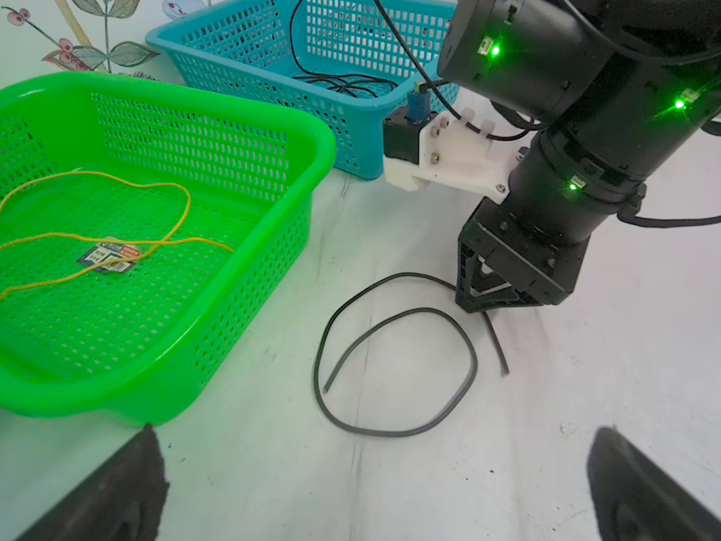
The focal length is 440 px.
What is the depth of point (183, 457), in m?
0.266
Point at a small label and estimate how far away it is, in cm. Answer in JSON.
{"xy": [122, 254], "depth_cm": 38.5}
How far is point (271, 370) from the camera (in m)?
0.306
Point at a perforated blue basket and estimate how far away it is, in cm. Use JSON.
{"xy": [225, 42], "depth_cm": 59.3}
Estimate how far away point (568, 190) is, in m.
0.217
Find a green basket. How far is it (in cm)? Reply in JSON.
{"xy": [118, 340], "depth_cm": 32.3}
